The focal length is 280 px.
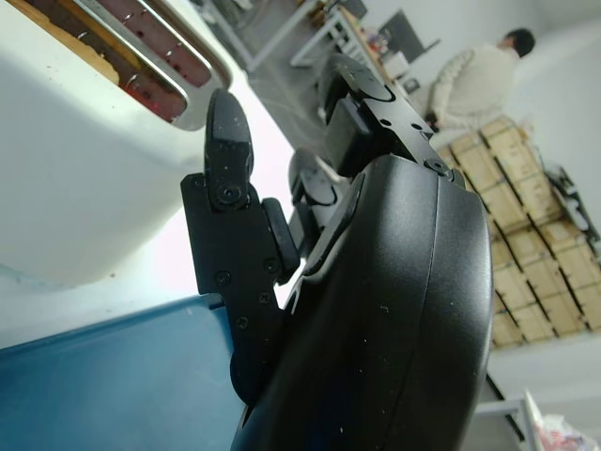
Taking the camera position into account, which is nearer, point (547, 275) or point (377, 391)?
point (377, 391)

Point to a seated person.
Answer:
(475, 79)

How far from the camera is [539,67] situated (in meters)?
2.339

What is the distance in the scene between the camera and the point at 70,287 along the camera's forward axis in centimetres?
19.9

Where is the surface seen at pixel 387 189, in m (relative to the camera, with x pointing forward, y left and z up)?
(0.068, -0.023, 0.008)

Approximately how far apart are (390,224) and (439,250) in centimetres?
1.3

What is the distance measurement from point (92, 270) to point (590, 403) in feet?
13.193

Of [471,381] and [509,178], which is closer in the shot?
[471,381]

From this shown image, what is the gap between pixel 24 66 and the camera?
0.273 feet

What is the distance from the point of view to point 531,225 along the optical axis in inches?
94.89

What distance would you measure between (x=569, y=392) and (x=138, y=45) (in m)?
3.964

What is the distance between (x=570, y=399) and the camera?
8.329ft

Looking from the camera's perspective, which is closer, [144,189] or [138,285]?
[144,189]

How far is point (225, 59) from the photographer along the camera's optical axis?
0.597 ft

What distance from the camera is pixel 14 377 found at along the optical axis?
0.155m

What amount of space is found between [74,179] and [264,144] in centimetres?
39.5

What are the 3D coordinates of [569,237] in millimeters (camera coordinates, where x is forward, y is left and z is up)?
(2279, -2273, -127)

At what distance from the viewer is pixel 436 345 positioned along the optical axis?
0.175 ft
